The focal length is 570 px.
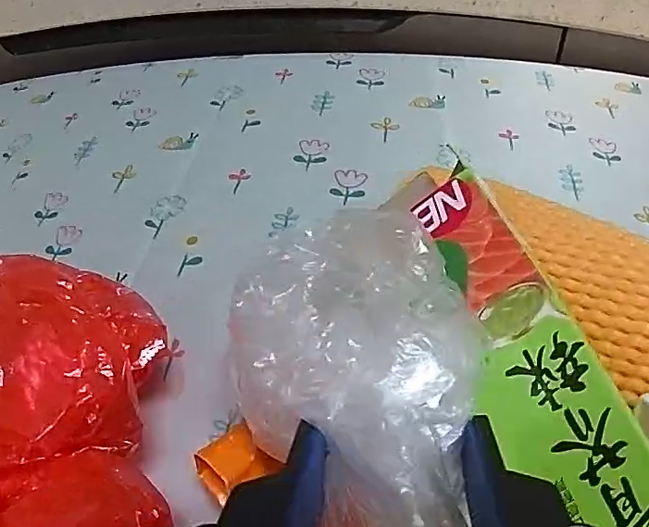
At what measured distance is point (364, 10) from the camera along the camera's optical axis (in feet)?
1.074

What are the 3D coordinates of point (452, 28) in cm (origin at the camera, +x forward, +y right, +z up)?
(33.0, 7.7, 14.8)

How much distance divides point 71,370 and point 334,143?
0.179 meters

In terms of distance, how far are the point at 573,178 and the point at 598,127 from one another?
0.054 meters

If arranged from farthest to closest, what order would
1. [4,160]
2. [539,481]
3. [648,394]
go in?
[4,160] > [648,394] > [539,481]

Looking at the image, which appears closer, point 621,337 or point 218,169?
point 621,337

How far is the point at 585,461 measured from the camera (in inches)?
4.62

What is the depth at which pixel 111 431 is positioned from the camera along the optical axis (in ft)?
0.460

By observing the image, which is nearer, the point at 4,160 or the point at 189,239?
the point at 189,239

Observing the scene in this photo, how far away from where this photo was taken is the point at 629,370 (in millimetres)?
135

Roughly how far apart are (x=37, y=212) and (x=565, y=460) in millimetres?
259

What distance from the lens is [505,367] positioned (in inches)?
5.48

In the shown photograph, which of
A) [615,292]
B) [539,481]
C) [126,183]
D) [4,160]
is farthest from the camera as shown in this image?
[4,160]

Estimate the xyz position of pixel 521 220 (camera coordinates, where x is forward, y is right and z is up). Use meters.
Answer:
(0.177, 0.064, 0.014)

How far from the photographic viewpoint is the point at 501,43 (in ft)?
1.101

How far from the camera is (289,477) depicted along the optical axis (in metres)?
0.096

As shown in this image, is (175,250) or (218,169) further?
(218,169)

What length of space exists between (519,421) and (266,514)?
0.242ft

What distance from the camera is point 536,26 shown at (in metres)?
0.325

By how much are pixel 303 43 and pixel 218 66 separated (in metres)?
0.056

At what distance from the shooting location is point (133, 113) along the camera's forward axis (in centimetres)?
31.4

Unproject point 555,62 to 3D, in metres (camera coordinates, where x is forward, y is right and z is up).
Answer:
(0.344, 0.151, 0.137)

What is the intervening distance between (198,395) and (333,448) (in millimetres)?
93
